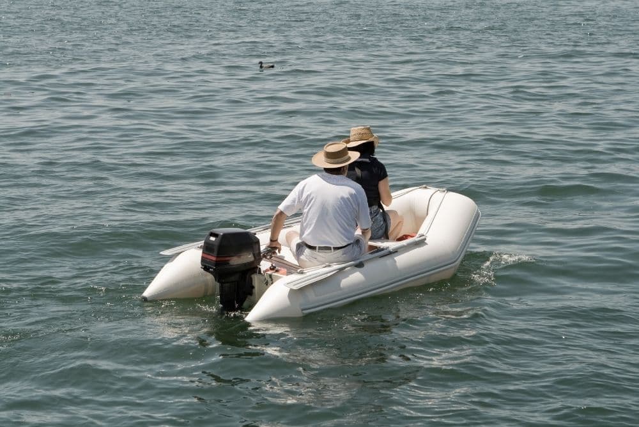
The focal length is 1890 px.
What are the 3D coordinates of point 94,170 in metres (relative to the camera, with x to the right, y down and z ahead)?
(-3.20, -0.61, 26.87)

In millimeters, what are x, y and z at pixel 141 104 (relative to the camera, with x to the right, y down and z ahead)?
(-3359, -2051, 35750)

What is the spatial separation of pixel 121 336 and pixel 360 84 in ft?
80.0

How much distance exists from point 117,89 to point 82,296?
70.0 ft

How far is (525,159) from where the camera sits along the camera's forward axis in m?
28.1

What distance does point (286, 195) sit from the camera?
2450 cm

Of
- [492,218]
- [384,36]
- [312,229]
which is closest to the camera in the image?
[312,229]

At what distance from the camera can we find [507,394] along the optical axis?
13.6m

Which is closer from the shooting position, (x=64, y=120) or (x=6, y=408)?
(x=6, y=408)

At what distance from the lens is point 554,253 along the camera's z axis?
20.4 meters

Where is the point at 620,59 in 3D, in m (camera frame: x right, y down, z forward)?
(7.02, -3.59, 44.16)

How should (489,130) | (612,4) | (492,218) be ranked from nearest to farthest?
1. (492,218)
2. (489,130)
3. (612,4)

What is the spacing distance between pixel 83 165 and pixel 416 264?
1106 centimetres

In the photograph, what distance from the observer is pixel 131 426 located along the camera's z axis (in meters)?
12.5

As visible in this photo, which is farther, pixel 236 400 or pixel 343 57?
pixel 343 57

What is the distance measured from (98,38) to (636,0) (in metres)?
22.4

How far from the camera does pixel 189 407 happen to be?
1305 cm

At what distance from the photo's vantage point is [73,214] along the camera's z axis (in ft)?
74.0

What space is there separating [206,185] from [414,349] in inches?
422

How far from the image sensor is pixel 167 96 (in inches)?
1470

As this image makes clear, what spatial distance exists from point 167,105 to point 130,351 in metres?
21.4

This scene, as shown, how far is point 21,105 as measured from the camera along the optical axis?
117ft

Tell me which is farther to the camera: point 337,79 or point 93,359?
point 337,79
